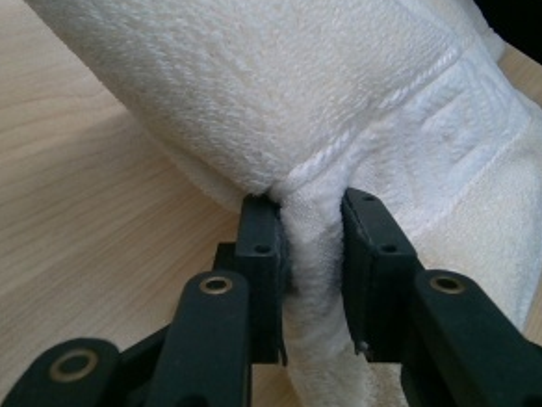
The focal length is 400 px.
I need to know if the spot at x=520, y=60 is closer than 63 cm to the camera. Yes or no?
yes

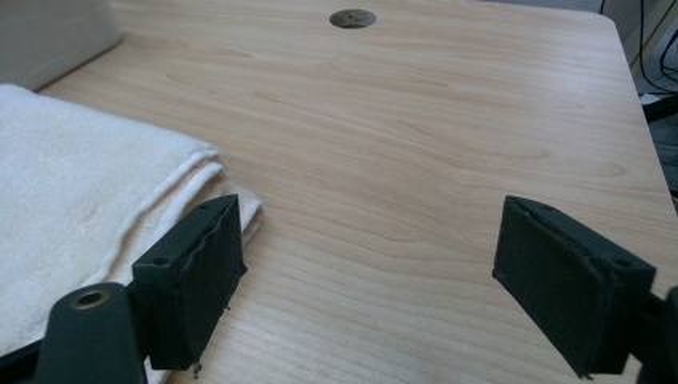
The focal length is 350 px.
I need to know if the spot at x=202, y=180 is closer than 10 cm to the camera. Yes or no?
no

